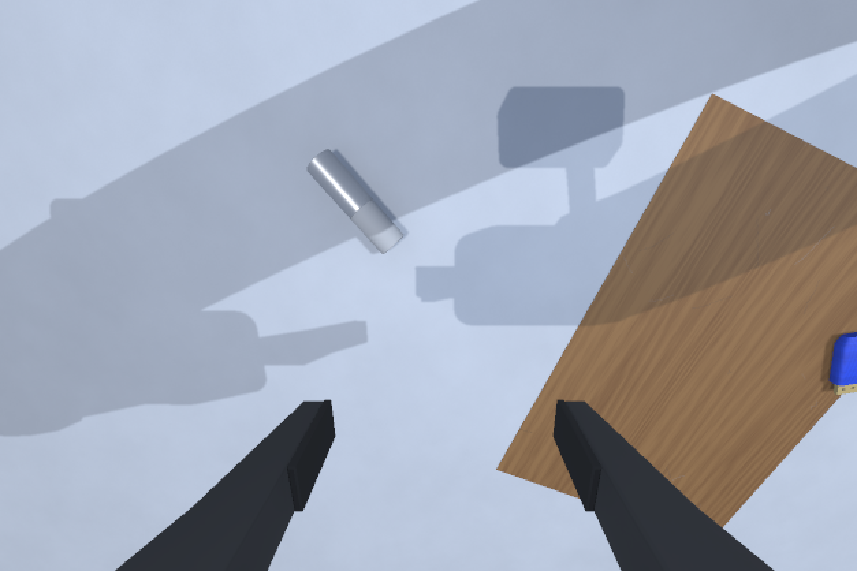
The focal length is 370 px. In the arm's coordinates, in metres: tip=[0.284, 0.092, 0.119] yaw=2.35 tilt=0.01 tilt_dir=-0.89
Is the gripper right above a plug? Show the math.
Plug: at (849, 362)
Going straight down, the gripper lands at: (446, 302)
Gap right in the image ≈ 0.278 m
Gap up in the image ≈ -0.039 m
Image right, in the arm's axes = (cos(yaw), sin(yaw)) = (cos(2.35), sin(2.35)) = (-0.703, 0.711)
Image up, in the arm's axes = (-sin(yaw), cos(yaw)) = (-0.711, -0.703)
Move = gap right * image right + gap up * image up = 0.278 * (-0.703, 0.711) + (-0.039) * (-0.711, -0.703) = (-0.168, 0.225) m
New position = tip + move = (0.284, 0.092) + (-0.168, 0.225) = (0.116, 0.317) m
Length of the move = sqrt((-0.168)^2 + 0.225^2) = 0.281 m
Lined up (within 0.02 m)? 0.281 >= 0.02, so no
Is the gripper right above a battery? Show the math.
Battery: at (354, 201)
Going straight down, the gripper lands at: (446, 302)
Gap right in the image ≈ -0.054 m
Gap up in the image ≈ 0.066 m
Image right, in the arm's axes = (cos(yaw), sin(yaw)) = (cos(2.35), sin(2.35)) = (-0.703, 0.711)
Image up, in the arm's axes = (-sin(yaw), cos(yaw)) = (-0.711, -0.703)
Move = gap right * image right + gap up * image up = -0.054 * (-0.703, 0.711) + 0.066 * (-0.711, -0.703) = (-0.009, -0.085) m
New position = tip + move = (0.284, 0.092) + (-0.009, -0.085) = (0.275, 0.007) m
Length of the move = sqrt((-0.009)^2 + (-0.085)^2) = 0.085 m
Lined up (within 0.02 m)? 0.085 >= 0.02, so no
